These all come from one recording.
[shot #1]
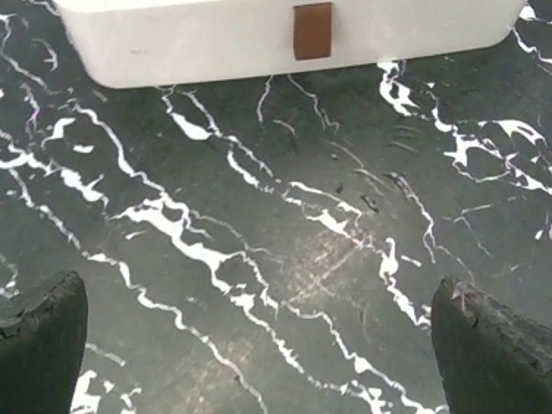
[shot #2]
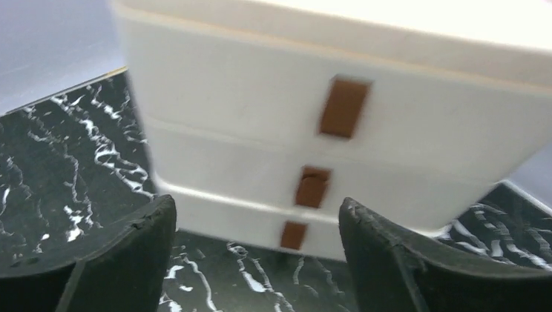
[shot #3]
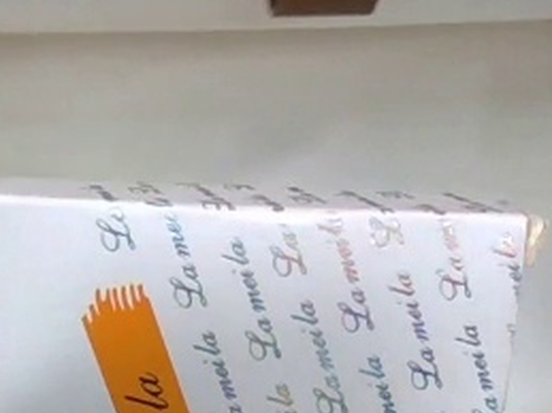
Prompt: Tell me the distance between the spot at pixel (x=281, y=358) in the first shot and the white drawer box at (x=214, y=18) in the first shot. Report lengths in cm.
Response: I get 18.0 cm.

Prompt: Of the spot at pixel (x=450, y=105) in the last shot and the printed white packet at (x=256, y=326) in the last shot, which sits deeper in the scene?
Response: The spot at pixel (x=450, y=105) in the last shot, by depth.

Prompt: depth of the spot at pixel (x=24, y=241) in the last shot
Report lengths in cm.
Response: About 12.3 cm from the camera.

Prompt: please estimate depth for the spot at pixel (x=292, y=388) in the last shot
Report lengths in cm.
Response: I'd estimate 12.6 cm.

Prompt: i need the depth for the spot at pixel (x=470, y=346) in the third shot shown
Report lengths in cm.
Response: The depth is 12.4 cm.

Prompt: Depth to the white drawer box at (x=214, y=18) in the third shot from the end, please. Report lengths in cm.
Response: 32.8 cm from the camera.

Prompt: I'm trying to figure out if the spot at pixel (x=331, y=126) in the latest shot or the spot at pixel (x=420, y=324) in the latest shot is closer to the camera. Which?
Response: The spot at pixel (x=420, y=324) in the latest shot, by the look of it.

